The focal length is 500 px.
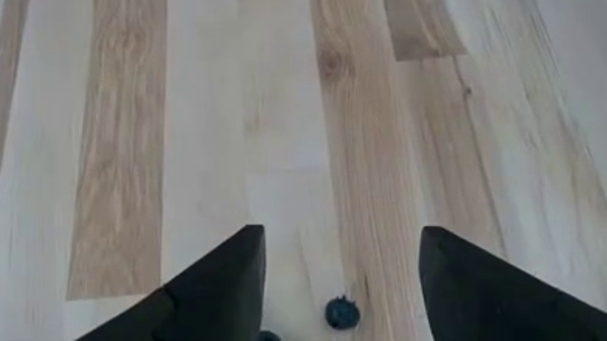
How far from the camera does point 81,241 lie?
0.25 meters

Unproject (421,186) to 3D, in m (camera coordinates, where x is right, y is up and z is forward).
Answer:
(0.059, -0.008, 0.251)

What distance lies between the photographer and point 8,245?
250 millimetres

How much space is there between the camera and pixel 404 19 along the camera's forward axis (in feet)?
0.95

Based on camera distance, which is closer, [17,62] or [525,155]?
[525,155]

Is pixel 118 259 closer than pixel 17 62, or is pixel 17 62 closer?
pixel 118 259

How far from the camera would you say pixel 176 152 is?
0.870ft

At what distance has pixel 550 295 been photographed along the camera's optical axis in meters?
0.07

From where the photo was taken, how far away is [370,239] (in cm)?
24.2

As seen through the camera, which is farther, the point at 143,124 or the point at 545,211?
the point at 143,124

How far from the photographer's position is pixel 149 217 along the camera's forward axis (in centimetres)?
25.2

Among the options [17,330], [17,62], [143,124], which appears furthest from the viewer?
[17,62]

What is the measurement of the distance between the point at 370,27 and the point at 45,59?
0.632 feet

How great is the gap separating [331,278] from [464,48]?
0.15 meters

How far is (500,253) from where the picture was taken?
236 mm

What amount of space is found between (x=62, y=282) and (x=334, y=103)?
16.4 cm

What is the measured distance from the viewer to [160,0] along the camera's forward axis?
30.5 cm

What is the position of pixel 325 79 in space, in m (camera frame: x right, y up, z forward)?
(0.012, 0.050, 0.278)

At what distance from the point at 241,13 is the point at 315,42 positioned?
50mm

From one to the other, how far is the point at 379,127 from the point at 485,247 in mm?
79

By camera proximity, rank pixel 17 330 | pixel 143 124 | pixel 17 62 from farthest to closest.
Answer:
pixel 17 62
pixel 143 124
pixel 17 330

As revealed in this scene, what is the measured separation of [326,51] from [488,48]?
0.09 meters

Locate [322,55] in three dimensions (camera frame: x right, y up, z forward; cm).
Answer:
(1.0, 6.6, 28.4)
